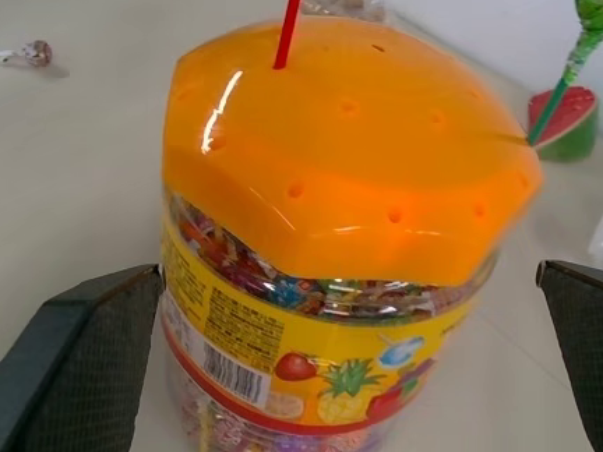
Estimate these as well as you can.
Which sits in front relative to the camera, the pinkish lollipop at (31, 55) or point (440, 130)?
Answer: Point (440, 130)
